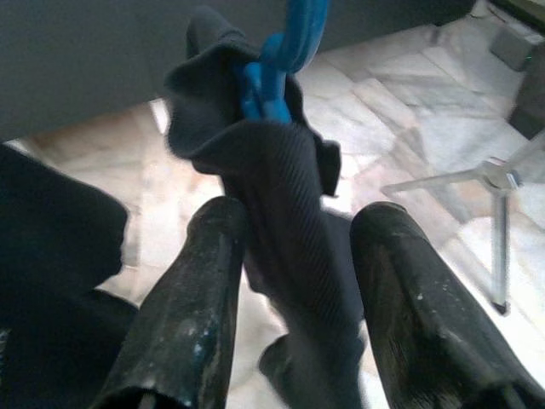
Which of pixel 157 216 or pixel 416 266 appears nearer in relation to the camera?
pixel 416 266

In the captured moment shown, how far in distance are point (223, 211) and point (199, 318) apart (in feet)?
0.103

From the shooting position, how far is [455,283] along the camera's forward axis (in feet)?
0.206

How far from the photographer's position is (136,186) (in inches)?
39.63

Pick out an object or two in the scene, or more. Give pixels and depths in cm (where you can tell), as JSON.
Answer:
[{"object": "blue hanger", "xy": [284, 51]}, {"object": "black garment", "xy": [290, 212], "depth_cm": 9.0}]

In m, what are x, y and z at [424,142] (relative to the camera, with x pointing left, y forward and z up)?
(-0.507, 1.141, 0.217)

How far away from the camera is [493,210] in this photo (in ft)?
2.465

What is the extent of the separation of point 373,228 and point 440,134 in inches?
48.81

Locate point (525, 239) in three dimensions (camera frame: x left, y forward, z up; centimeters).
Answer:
(-71.5, 96.1, -8.9)

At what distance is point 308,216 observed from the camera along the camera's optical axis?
3.53 inches

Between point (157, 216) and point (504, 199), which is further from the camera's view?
point (157, 216)

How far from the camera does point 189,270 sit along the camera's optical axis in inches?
2.46

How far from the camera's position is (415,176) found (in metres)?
1.064

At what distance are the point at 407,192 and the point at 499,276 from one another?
33.4 cm

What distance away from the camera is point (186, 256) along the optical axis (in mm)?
67

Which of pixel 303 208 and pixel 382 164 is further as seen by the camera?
pixel 382 164

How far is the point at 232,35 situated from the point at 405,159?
3.508 feet

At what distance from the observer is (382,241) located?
78 millimetres
